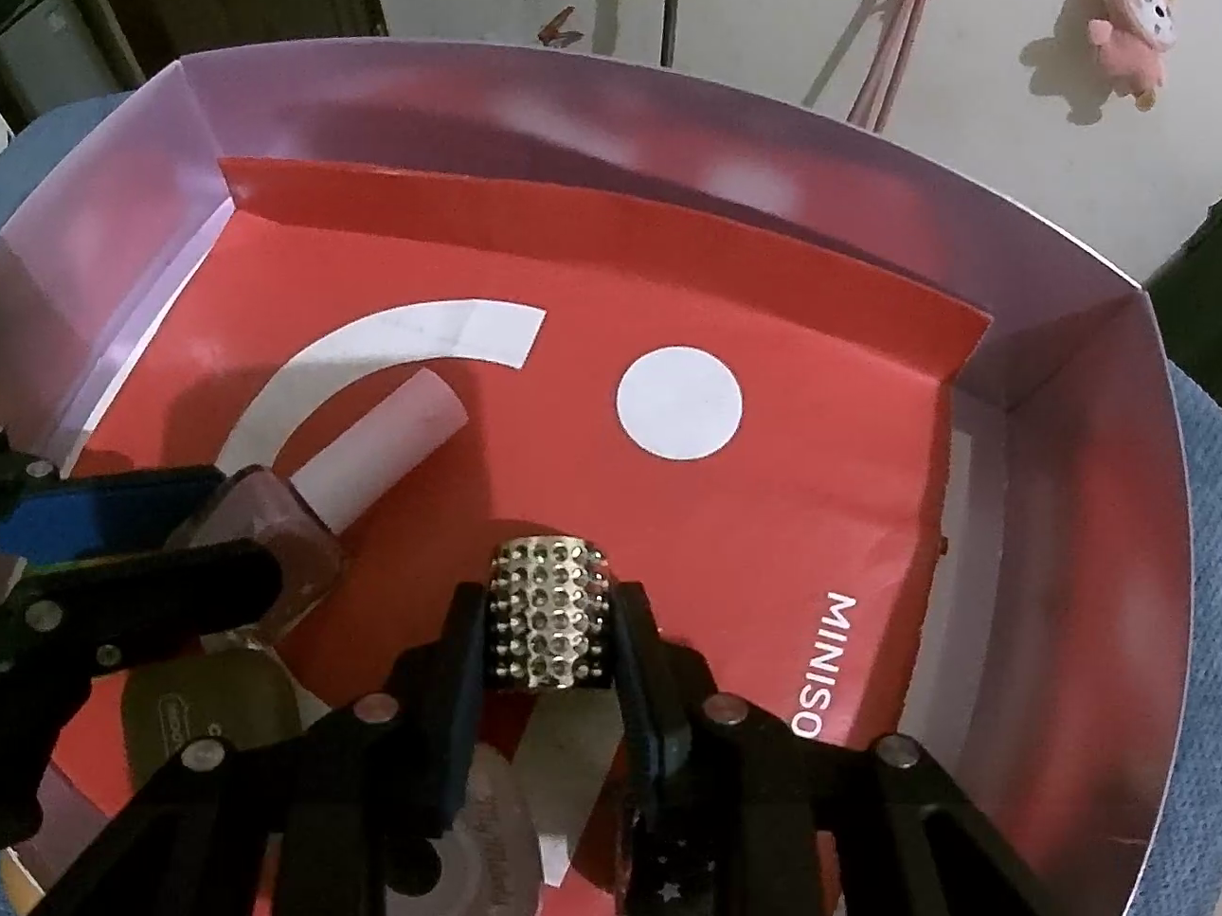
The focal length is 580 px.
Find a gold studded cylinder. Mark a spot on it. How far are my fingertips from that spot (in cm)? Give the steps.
Where the fingertips would meet: at (552, 614), depth: about 12.9 cm
Gold studded cylinder: at (547, 606), depth: about 10.8 cm
Ahead = object depth - fingertip depth = 10.8 - 12.9 = -2.1 cm
Right of the fingertips: about -0.1 cm
Down from the fingertips: about -0.7 cm
Distance = sqrt(ahead^2 + right^2 + down^2) = sqrt((-2.1)^2 + (-0.1)^2 + (-0.7)^2) = 2.2 cm
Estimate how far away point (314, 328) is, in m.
0.167
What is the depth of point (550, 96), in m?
0.126
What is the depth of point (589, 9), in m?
0.875
